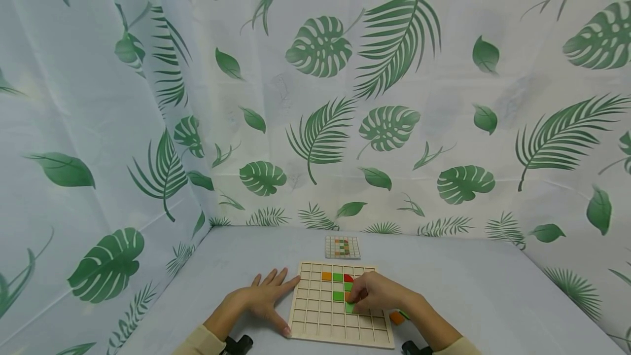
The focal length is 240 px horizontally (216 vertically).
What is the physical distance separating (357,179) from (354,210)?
0.427 feet

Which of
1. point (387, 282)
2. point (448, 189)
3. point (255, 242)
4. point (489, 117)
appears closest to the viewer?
point (387, 282)

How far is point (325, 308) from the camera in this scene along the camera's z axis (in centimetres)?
55.9

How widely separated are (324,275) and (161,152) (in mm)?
514

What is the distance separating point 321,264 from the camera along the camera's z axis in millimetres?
681

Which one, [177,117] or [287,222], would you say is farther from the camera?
[287,222]

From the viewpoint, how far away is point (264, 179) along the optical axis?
0.738m

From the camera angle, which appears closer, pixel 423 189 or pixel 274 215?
pixel 423 189

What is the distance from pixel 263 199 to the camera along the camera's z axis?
794 mm

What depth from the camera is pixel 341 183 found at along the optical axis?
729 millimetres

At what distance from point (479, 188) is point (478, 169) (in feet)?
0.216

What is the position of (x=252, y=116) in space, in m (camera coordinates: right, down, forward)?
(-0.147, -0.186, 0.653)

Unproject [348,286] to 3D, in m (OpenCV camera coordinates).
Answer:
(0.109, 0.310, 0.612)

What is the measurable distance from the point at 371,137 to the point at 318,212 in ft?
1.113

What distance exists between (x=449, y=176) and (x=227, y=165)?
642mm

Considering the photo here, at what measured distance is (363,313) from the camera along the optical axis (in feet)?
1.775

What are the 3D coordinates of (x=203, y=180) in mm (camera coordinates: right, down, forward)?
(-297, 9, 688)

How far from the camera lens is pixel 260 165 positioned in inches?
28.33

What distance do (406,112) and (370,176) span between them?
21.2cm

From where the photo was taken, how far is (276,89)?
2.011 ft

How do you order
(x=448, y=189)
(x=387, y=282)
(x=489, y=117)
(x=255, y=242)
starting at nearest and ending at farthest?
(x=387, y=282) → (x=489, y=117) → (x=448, y=189) → (x=255, y=242)

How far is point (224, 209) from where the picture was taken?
0.817m

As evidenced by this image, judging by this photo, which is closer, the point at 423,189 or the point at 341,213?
the point at 423,189
